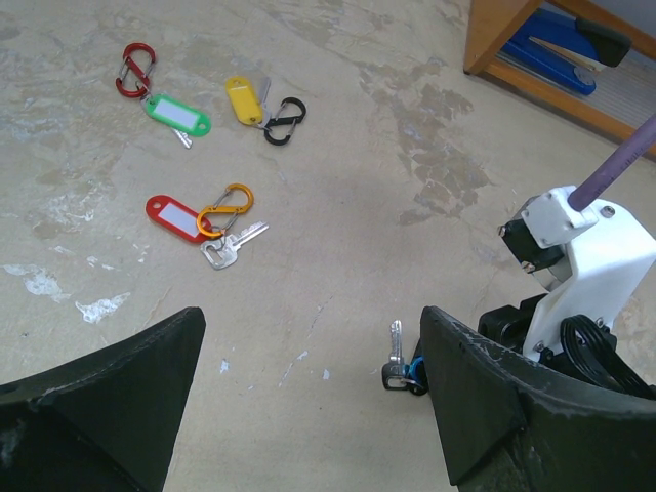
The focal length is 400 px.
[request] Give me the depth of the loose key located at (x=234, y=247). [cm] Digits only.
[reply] 29.1
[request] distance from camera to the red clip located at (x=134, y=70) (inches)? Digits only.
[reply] 12.0
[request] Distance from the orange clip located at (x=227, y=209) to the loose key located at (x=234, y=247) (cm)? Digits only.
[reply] 2.9
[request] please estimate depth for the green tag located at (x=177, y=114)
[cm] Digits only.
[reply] 30.7
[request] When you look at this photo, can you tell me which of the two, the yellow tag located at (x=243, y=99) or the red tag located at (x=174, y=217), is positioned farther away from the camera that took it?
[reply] yellow tag
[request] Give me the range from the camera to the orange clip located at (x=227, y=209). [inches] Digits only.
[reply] 11.6
